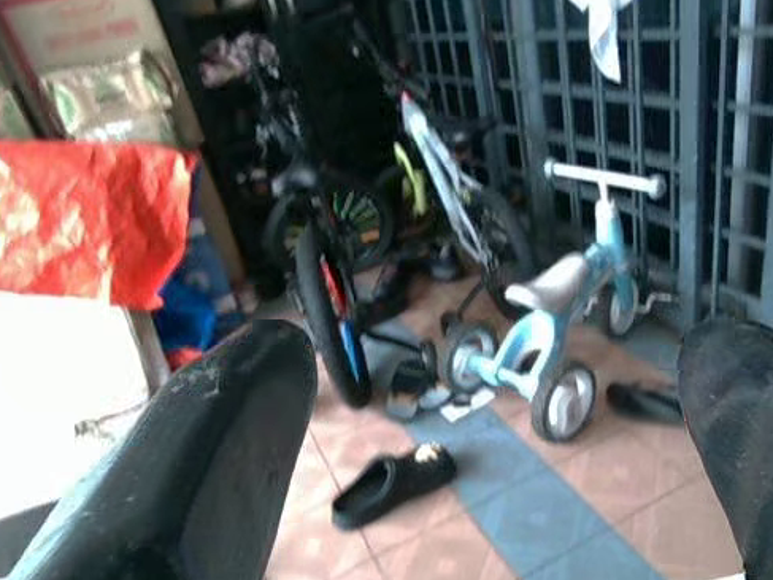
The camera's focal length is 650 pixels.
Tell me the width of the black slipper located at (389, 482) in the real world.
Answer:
10 cm.
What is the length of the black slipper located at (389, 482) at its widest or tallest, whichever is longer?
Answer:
24 cm.
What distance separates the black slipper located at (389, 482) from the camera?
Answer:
122 cm.
